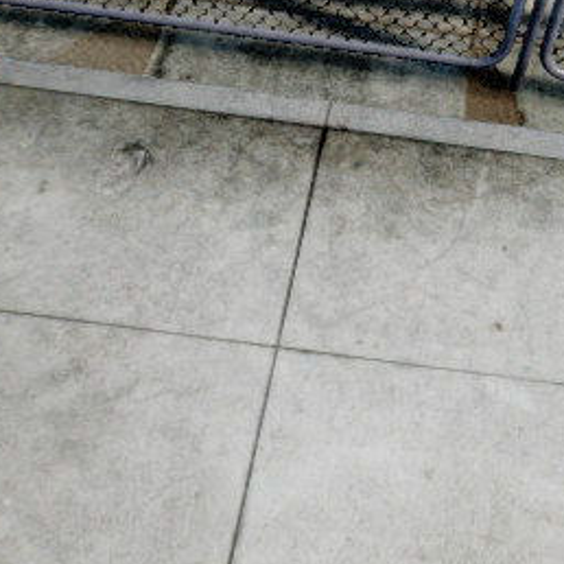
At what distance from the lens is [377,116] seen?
153 inches

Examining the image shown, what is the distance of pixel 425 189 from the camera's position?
12.0 feet

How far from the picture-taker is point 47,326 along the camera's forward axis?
135 inches

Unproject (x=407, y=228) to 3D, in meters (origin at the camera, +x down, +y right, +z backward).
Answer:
(-0.28, 0.66, -3.54)

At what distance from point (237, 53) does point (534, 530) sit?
304 cm

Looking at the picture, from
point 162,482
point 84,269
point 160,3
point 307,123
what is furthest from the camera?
point 160,3

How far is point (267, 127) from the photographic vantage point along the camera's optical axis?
12.8 feet

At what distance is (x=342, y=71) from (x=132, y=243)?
1.58 meters

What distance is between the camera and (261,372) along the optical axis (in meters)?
3.24

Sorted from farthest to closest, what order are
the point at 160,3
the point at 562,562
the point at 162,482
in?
the point at 160,3 > the point at 162,482 > the point at 562,562

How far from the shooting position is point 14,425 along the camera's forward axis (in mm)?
3232

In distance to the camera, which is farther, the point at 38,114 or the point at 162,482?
the point at 38,114

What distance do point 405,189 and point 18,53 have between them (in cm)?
238

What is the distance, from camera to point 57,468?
3.13 meters

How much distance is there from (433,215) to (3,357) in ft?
6.92

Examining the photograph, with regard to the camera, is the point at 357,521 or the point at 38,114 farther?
the point at 38,114

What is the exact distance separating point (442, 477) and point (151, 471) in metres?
1.21

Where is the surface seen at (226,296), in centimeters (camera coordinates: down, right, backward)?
(5, -23, -344)

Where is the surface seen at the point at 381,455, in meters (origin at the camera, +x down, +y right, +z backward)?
(0.73, 0.45, -3.02)

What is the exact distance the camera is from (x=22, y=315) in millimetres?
3472

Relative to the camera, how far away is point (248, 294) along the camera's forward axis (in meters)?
3.43

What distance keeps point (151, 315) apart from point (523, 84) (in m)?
2.48

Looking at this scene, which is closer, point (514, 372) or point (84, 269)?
point (514, 372)
